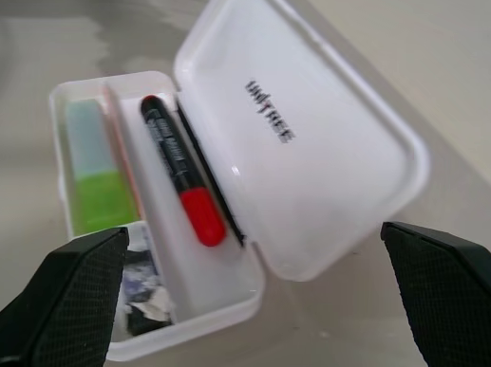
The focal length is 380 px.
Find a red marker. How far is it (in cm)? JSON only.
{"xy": [203, 214], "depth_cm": 21.1}
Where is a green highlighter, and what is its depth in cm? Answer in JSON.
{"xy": [103, 205], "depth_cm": 21.2}
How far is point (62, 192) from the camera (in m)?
0.223
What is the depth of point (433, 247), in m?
0.079
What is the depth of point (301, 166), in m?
0.189
